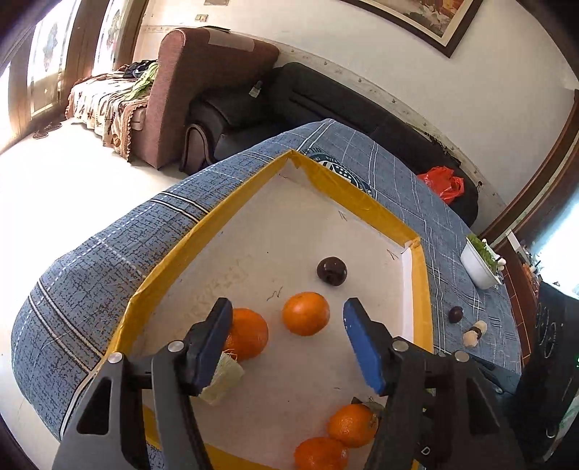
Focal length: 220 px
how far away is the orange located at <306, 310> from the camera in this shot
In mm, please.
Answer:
The orange located at <306, 310> is at a depth of 146 millimetres.
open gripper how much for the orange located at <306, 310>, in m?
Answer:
The real width of the orange located at <306, 310> is roughly 0.033 metres.
